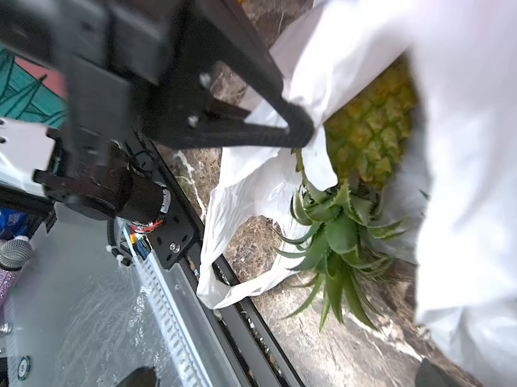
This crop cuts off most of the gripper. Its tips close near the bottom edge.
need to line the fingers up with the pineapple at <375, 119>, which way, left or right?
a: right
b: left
a: right
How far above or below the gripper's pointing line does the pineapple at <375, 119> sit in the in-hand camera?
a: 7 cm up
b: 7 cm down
a: 7 cm up
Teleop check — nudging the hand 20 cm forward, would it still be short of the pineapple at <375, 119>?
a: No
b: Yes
a: No
